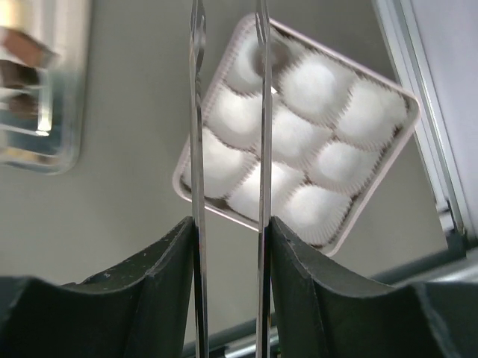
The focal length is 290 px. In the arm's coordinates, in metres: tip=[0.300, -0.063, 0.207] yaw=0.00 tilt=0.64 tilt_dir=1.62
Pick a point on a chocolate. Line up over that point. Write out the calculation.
Chocolate: at (19, 76)
Going straight down, the gripper lands at: (239, 164)
Error right in the image ~ -0.229 m
Error up in the image ~ 0.089 m
Image right, in the arm's axes = (cos(yaw), sin(yaw)) = (cos(0.00), sin(0.00)) = (1.000, 0.000)
Image up, in the arm's axes = (-sin(yaw), cos(yaw)) = (0.000, 1.000)
Move = error right * image right + error up * image up = -0.229 * (1.000, 0.000) + 0.089 * (0.000, 1.000) = (-0.229, 0.089) m
Target = tip + move = (0.300, -0.063) + (-0.229, 0.089) = (0.071, 0.026) m
Distance to move = sqrt((-0.229)**2 + 0.089**2) = 0.246 m
Lined up before the move (within 0.02 m)? 0.246 >= 0.02, so no
